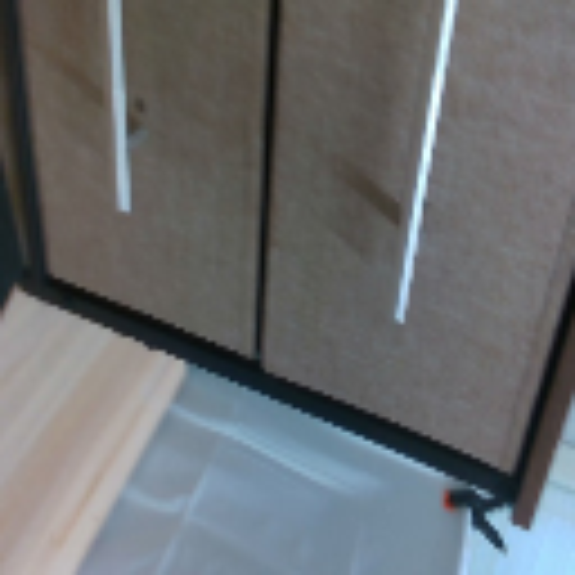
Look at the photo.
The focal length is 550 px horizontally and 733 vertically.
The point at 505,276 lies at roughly 0.36 metres from the camera.
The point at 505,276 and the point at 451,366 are 0.06 metres apart.
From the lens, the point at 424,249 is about 0.37 metres away.
